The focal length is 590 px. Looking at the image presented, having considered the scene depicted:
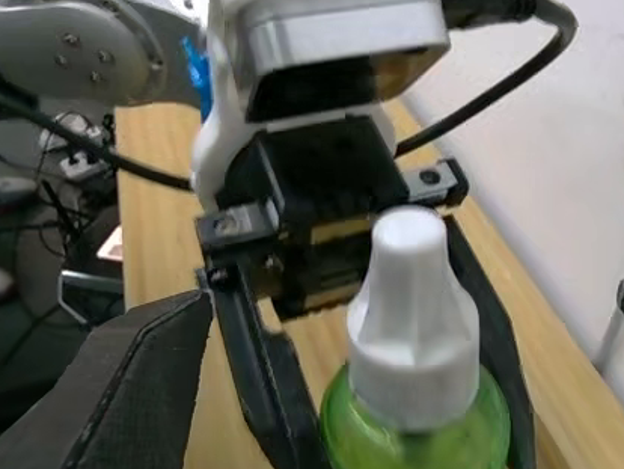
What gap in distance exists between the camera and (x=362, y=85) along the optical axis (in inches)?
5.38

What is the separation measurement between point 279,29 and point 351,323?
56 mm

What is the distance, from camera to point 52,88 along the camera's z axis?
0.782ft

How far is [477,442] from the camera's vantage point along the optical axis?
0.115 meters

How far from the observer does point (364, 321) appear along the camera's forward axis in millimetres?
103

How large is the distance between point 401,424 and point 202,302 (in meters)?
0.044

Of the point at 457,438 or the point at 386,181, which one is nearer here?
the point at 457,438

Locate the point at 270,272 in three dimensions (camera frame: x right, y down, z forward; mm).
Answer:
(-11, 11, 169)

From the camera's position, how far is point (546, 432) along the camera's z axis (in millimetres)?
340

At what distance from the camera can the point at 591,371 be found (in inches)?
14.59

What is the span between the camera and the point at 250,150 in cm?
16.5

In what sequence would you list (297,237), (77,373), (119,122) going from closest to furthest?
1. (77,373)
2. (297,237)
3. (119,122)

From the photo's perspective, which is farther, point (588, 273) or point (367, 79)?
point (588, 273)

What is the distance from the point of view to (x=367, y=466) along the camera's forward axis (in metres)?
0.117

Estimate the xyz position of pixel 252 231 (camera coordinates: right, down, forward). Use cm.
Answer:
(-1.5, -0.1, 15.7)

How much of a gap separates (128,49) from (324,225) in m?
0.118

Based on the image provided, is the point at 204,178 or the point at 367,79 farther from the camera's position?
the point at 204,178

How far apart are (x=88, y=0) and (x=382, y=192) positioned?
0.433 feet

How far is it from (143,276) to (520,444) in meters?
0.349

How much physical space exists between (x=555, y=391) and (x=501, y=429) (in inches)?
10.71

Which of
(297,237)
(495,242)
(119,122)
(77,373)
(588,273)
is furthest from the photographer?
(119,122)

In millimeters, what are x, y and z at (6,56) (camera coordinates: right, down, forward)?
(-113, -66, 230)

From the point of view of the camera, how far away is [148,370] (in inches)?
3.05
